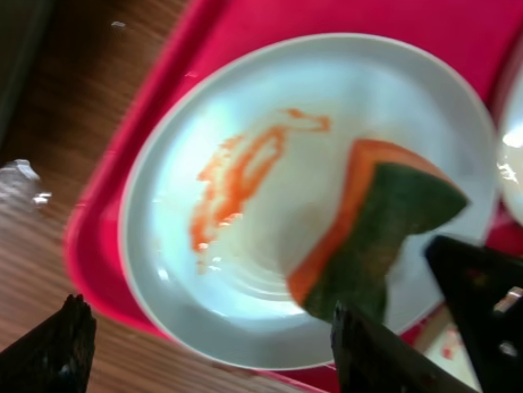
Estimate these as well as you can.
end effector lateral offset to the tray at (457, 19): Right: 109 mm
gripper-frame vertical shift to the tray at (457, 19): Up: 69 mm
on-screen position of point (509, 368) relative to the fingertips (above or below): Below
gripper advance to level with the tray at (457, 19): 107 mm
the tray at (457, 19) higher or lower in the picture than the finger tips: Higher
